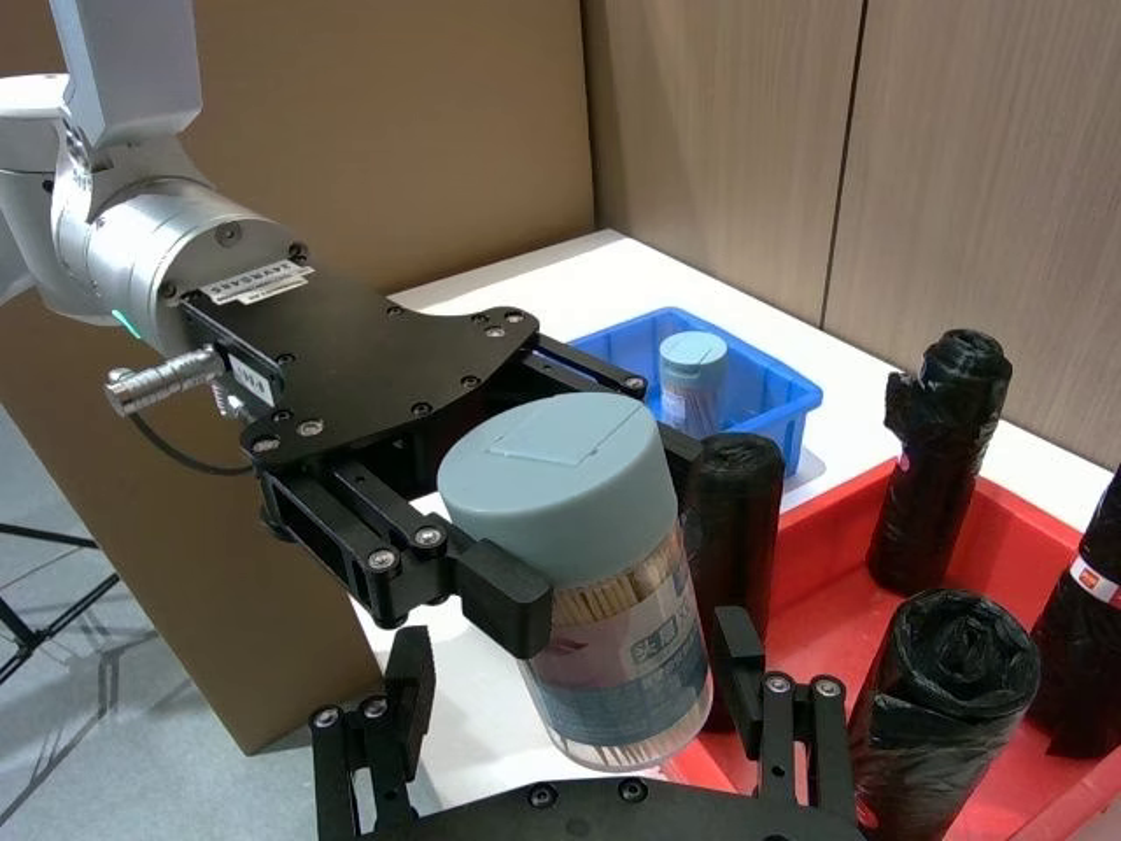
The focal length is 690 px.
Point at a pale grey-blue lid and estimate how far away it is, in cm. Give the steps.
Position in the image: (563, 480)
Opposite edges: (452, 521), (665, 464)
Span in the image = √((665 - 452)² + (521 - 464)²) = 220 px
Actual span ≈ 4.4 cm
Distance = focal length × actual span / span in the image = 690 × 4.4 / 220 = 13.8 cm
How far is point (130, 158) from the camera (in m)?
0.220
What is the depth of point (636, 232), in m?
0.898
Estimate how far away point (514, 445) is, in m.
0.147
